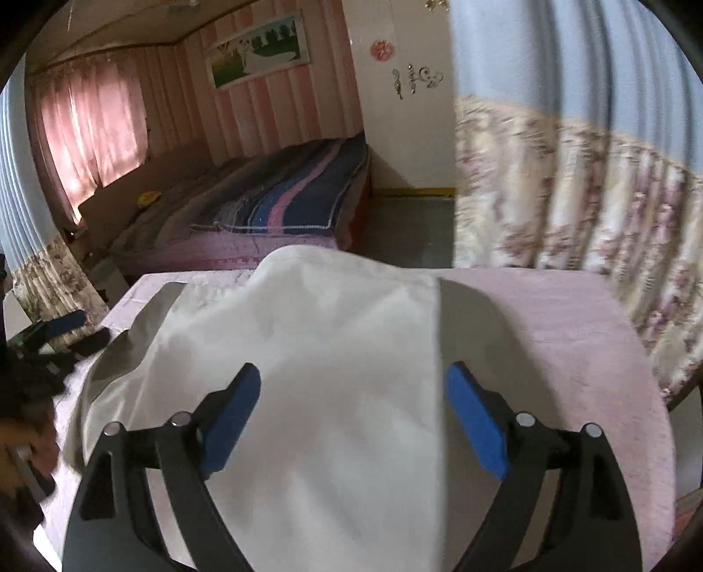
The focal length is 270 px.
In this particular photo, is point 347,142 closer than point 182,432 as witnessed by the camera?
No

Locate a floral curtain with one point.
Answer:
(593, 211)

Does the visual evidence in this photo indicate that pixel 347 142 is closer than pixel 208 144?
Yes

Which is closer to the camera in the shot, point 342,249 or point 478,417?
point 478,417

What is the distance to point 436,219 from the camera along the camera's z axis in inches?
79.20

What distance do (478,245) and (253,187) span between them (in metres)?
1.564

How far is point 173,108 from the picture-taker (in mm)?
2292

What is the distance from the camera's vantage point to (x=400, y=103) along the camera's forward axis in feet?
6.149

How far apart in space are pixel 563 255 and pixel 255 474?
48.0 cm

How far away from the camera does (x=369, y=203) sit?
2396 mm

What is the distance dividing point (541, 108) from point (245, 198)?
4.983ft

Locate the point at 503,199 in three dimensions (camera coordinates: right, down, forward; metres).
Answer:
(0.209, -0.123, 0.316)

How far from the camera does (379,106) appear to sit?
6.326 feet

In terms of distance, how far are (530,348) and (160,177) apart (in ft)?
11.077

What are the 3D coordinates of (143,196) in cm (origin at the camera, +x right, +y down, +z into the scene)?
(-209.7, -93.5, 200.9)

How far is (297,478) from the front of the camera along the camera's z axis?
0.569 feet

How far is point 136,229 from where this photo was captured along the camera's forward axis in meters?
1.642

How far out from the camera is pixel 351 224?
1491 millimetres
